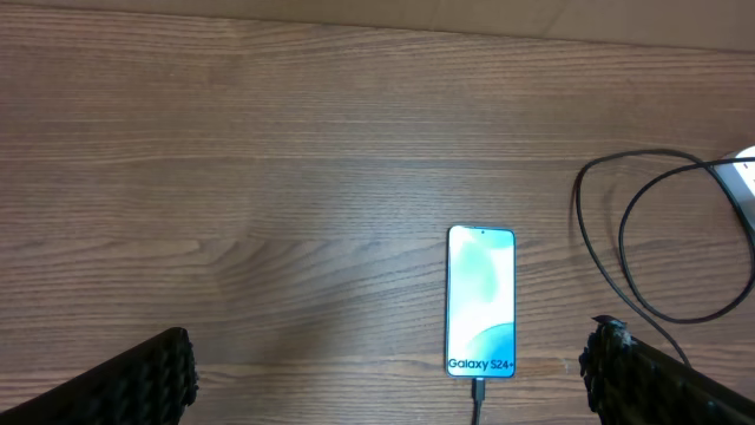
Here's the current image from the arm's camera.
* **required lateral move for the phone:** right
* **the phone offset from fingertips along pointing direction:** 25.5 centimetres
